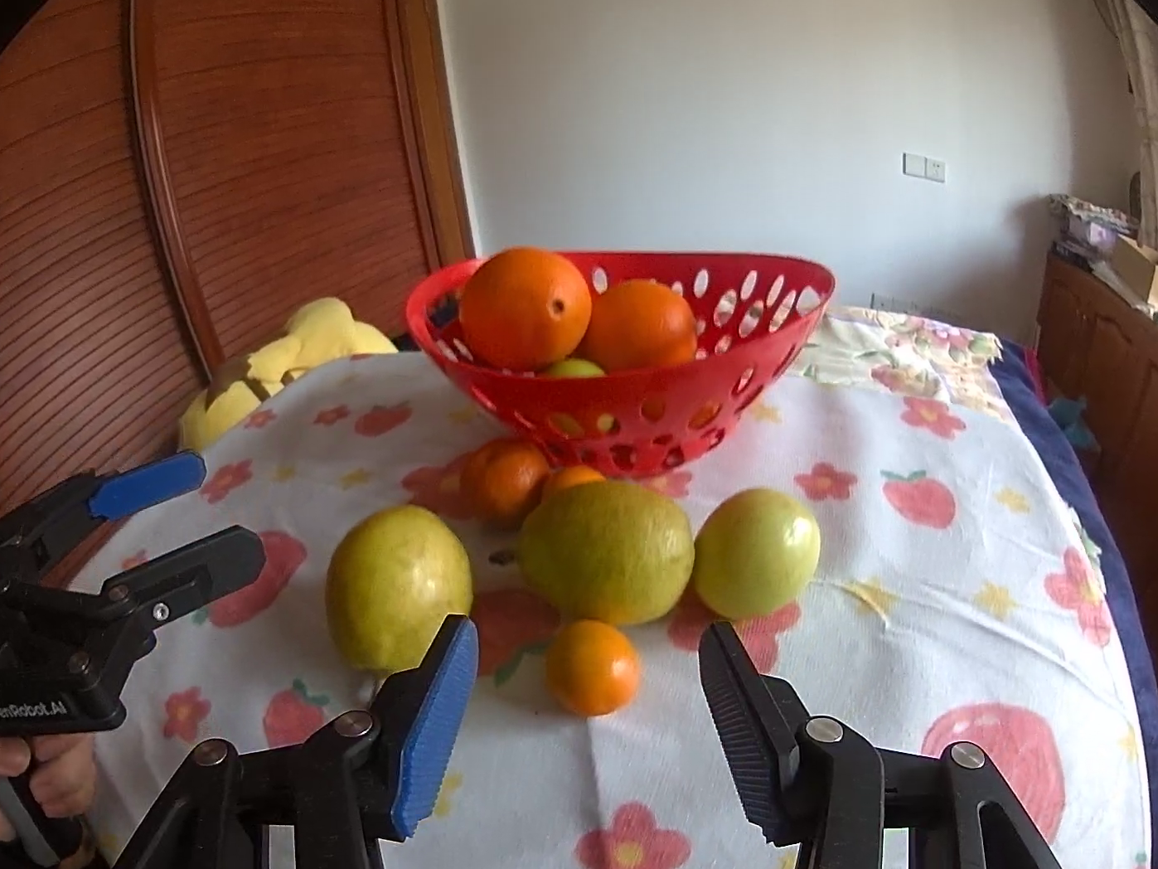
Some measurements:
Estimate depth: the small tangerine located at (591,668). Round it. Reply in plain English.
=> Close to 16 cm.
i need the depth for the round green fruit located at (758,551)
Round it. Reply in plain English.
=> It's 18 cm away.
How wide is the small tangerine located at (591,668), for grasping purposes? Round it. Reply in plain English.
=> Around 3 cm, I'd say.
Do you think the floral bedspread located at (932,350) or the white tablecloth located at (889,676) is closer to the camera? Reply in plain English.
=> Should be the white tablecloth.
How long would a straight line from the round green fruit located at (758,551) to the red basket located at (734,396) be? Round it. Reply in plain English.
=> Around 8 cm, point to point.
closest to cam between the red basket located at (734,396) and the big greenish citrus located at (607,551)? Reply in plain English.
=> the big greenish citrus
